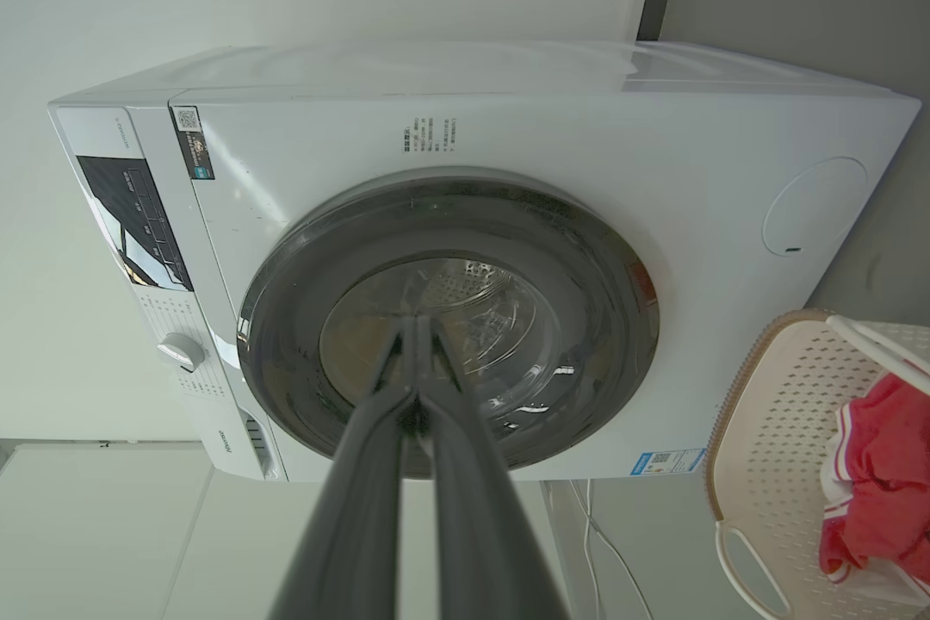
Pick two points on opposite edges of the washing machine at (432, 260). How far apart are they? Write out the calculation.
True size ≈ 80.3 cm
Edges: (115, 261), (831, 259)
Size in the image = √((831 − 115)² + (261 − 259)²) = 716 px
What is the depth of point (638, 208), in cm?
42.4
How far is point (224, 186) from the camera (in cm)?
40.7
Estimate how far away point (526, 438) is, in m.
0.613
